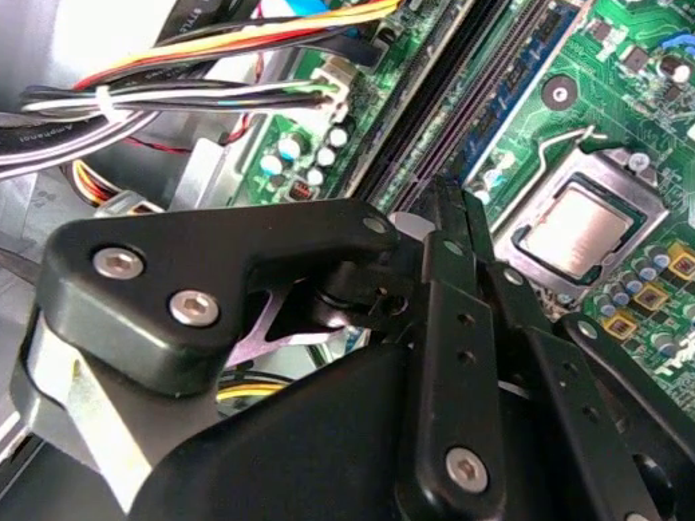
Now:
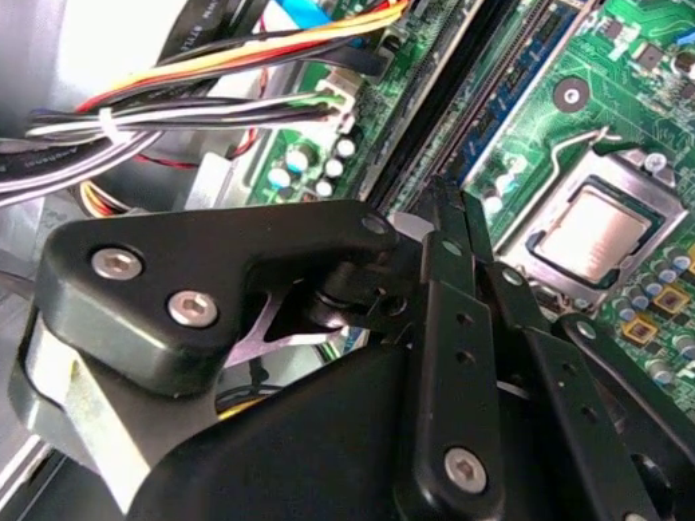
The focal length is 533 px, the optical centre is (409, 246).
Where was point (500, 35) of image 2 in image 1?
[492, 32]
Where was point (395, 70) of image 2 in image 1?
[389, 62]
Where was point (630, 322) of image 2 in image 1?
[610, 318]
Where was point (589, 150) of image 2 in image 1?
[576, 148]
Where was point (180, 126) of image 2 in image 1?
[176, 107]
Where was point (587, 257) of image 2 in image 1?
[570, 253]
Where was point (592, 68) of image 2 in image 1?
[581, 68]
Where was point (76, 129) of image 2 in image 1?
[73, 106]
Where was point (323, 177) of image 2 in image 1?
[315, 166]
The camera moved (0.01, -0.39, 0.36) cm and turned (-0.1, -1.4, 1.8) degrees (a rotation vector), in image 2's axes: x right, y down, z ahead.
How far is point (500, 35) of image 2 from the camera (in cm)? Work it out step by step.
In image 1: (492, 32)
Lens distortion: small
With the camera's turn undone = (492, 32) rotated by (0.1, 1.4, -1.8) degrees = (499, 27)
Parallax in y = 27 - 35 = -8 px, too small to triangulate
Depth by eye: about 16.4 cm
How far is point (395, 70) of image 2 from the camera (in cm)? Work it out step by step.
In image 1: (389, 62)
Lens distortion: small
With the camera's turn undone = (389, 62) rotated by (0.1, 1.4, -1.8) degrees = (396, 62)
Parallax in y = 62 - 70 = -8 px, too small to triangulate
Depth by eye: about 17.4 cm
